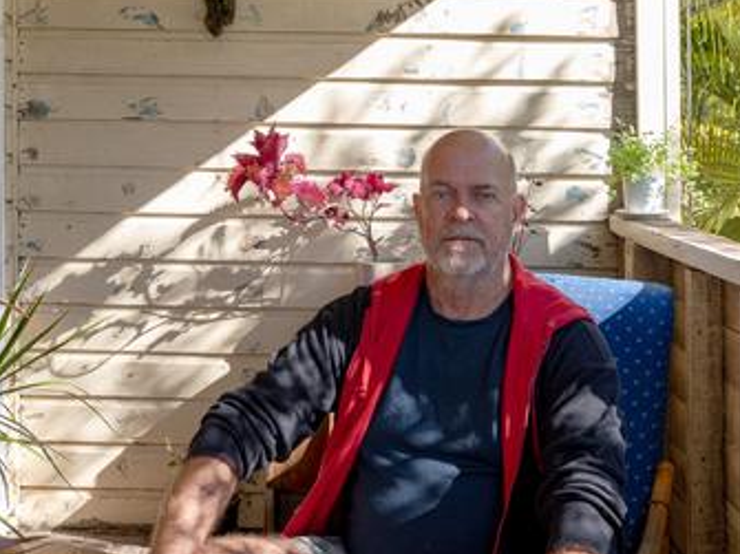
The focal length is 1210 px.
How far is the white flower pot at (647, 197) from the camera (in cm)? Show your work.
Edge pixels: (621, 194), (666, 194)
True size ≈ 12.4 cm
Apparent size = 666 - 621 = 45 px
Distance = focal length * true size / apparent size = 1210 * 12.4 / 45 = 333.4 cm
